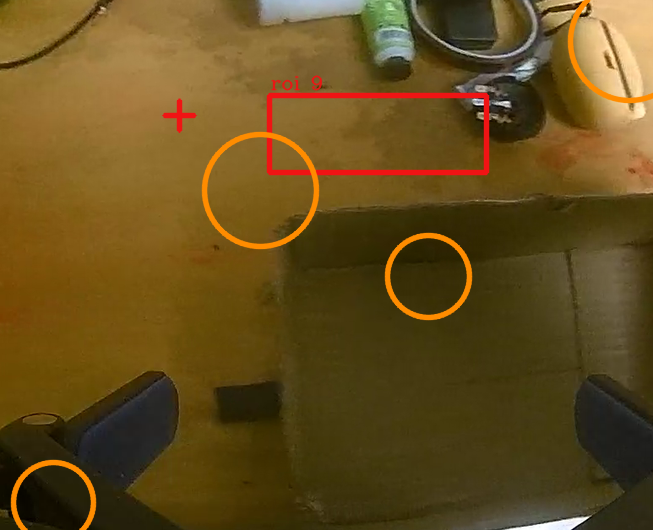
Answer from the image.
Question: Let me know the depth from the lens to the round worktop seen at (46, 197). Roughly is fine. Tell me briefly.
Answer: Estimated at 333mm.

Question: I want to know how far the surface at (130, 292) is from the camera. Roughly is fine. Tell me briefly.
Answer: 320mm or so.

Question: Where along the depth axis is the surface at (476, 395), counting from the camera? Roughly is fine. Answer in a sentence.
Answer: That's 308mm.

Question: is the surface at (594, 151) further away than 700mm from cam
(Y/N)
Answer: N

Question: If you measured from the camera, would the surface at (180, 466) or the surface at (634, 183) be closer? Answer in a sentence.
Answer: The surface at (180, 466) sits closer.

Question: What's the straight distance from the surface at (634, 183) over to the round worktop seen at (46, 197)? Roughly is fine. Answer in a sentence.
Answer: I get 350mm.

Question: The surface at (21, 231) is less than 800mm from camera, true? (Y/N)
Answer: Y

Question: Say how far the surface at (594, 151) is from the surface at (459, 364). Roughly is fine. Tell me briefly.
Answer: 160mm

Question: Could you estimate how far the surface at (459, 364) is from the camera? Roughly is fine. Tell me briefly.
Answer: Around 312mm.

